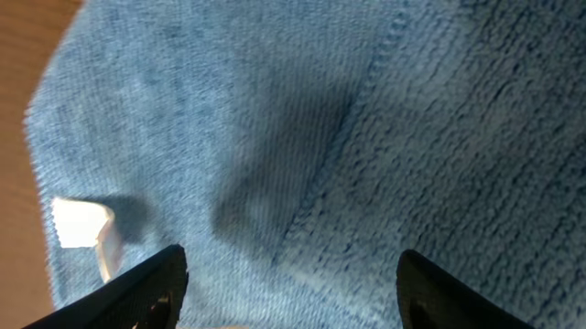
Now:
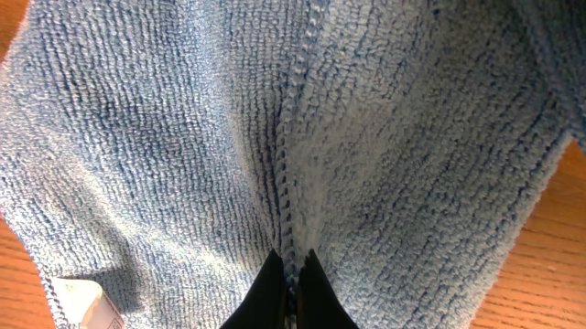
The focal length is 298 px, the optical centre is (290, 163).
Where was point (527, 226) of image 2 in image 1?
out of view
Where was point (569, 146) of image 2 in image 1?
out of view
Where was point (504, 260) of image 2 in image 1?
out of view
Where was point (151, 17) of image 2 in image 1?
out of view
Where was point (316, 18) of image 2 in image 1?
out of view
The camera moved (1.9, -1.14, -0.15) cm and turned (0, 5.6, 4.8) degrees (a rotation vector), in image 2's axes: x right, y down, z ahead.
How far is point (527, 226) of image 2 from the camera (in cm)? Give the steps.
Match in image 1: out of view, so can't triangulate
Depth by eye: about 11.2 cm
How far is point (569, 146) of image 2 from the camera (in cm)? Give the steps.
Match in image 1: out of view, so can't triangulate
Depth by eye: about 10.3 cm
